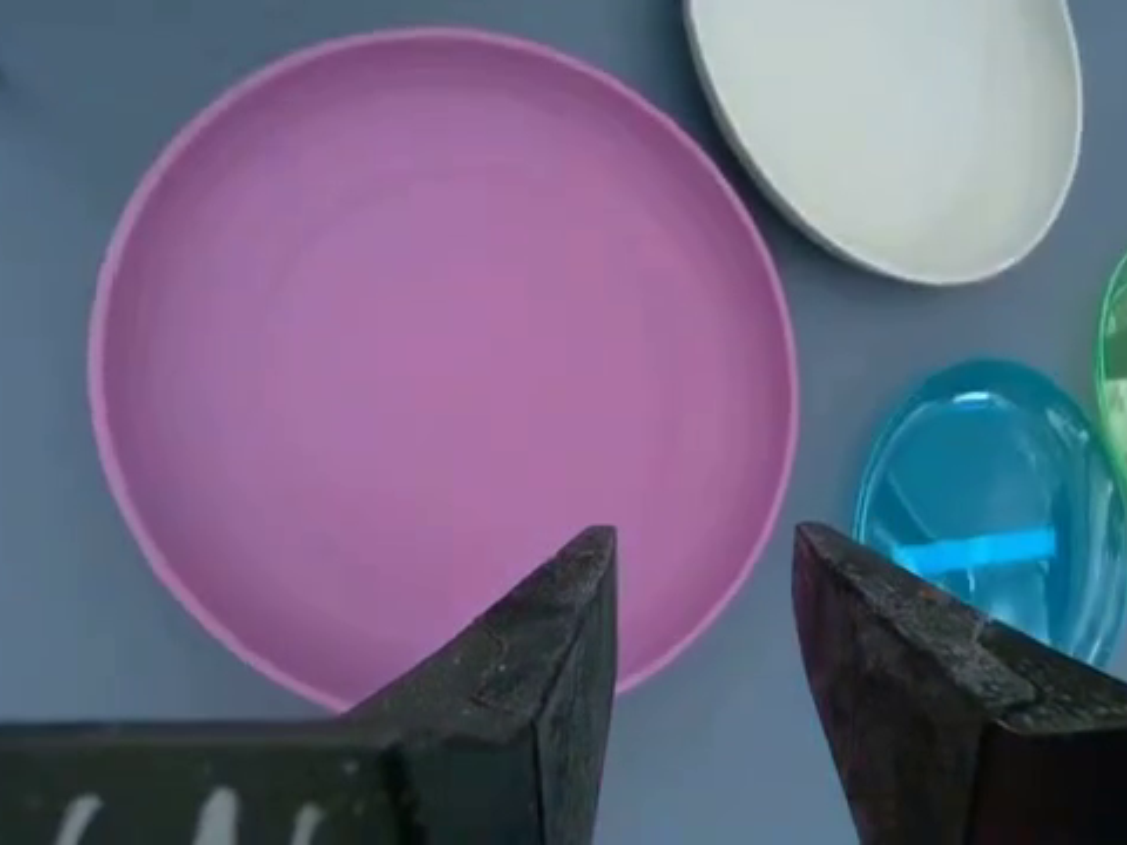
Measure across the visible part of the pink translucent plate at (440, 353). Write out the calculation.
Real size: about 18.8 cm
Opposite edges: (90, 388), (790, 341)
Size in the image = sqrt((790 - 90)^2 + (388 - 341)^2) = 702 px
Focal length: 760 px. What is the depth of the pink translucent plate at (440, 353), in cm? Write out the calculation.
Depth = focal length * real size / size in the image = 760 * 18.8 / 702 = 20.4 cm
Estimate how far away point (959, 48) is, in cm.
31.5
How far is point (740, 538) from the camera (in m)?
0.235
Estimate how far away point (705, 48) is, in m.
0.243
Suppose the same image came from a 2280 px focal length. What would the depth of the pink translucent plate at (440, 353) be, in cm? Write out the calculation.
Depth = focal length * real size / size in the image = 2280 * 18.8 / 702 = 61.1 cm
